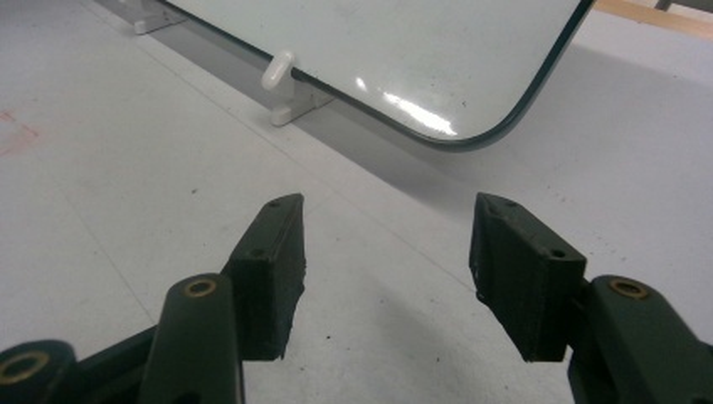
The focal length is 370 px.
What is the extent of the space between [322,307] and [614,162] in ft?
0.550

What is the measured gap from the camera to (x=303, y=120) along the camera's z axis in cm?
21.2

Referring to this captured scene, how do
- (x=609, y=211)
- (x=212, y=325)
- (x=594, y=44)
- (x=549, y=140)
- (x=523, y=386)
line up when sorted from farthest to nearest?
(x=594, y=44)
(x=549, y=140)
(x=609, y=211)
(x=523, y=386)
(x=212, y=325)

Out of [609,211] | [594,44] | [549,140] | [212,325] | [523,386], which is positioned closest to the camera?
[212,325]

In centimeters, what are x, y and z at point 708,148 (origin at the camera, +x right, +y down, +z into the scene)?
(19.0, -2.8, 19.6)

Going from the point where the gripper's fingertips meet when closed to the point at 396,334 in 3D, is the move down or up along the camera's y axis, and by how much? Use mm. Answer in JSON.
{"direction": "down", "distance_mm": 41}

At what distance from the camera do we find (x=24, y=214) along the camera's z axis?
168 mm

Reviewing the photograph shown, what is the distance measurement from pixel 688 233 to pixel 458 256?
0.105m

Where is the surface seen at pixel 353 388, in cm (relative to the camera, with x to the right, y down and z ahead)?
(-0.1, 6.2, 12.1)

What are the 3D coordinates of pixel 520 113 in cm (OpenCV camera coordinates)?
(6.4, -3.4, 14.2)

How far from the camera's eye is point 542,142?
20.0cm

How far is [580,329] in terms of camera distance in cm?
6.7

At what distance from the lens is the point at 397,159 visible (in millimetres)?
191

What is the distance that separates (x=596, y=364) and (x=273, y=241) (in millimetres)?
63

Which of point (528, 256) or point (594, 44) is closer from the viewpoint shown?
point (528, 256)

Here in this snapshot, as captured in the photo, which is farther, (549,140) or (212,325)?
(549,140)

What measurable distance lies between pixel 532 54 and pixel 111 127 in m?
0.221

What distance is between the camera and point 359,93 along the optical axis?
0.173 m

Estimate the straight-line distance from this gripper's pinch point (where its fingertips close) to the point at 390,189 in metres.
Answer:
0.067

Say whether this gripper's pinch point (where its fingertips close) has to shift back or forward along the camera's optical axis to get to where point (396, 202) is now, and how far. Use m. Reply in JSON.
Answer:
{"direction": "forward", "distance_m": 0.059}

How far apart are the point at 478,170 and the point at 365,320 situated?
97mm

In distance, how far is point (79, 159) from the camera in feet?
0.631

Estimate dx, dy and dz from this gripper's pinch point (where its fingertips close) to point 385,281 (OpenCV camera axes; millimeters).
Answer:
(3, 25, 33)

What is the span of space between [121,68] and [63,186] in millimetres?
110

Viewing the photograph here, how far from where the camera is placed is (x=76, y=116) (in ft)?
0.707

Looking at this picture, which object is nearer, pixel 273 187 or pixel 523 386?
pixel 523 386

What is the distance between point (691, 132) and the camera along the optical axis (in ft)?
0.673
